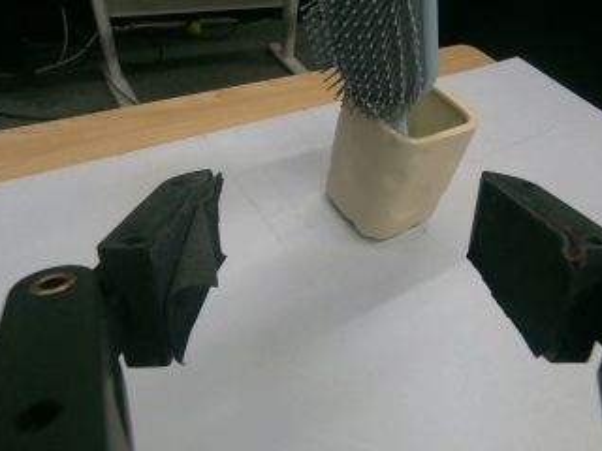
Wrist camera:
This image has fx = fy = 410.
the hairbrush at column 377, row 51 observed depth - 23.5 centimeters.
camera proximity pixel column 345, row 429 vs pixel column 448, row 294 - Pixel column 345, row 429.
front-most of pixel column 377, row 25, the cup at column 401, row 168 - Pixel column 377, row 25.
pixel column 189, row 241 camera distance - 9.2 centimeters.
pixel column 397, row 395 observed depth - 25.8 centimeters.
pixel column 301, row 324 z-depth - 28.4 centimeters.
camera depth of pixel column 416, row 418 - 25.0 centimeters.
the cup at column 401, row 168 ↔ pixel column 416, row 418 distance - 16.2 centimeters.
